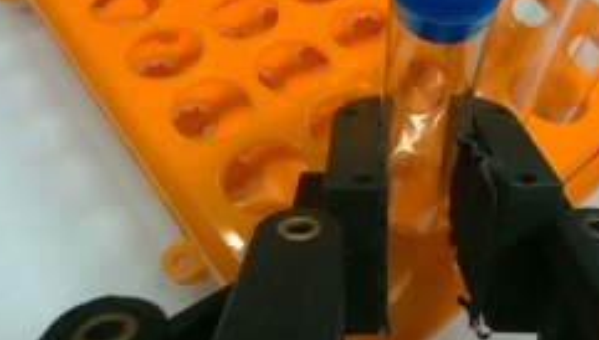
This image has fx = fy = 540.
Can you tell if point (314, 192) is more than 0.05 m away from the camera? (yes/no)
Yes.
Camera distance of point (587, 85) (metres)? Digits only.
0.121
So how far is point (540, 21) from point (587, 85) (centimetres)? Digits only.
4.9
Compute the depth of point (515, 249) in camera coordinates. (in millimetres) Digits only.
75
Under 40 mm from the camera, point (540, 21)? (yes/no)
No.
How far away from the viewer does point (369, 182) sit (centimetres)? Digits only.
7.8
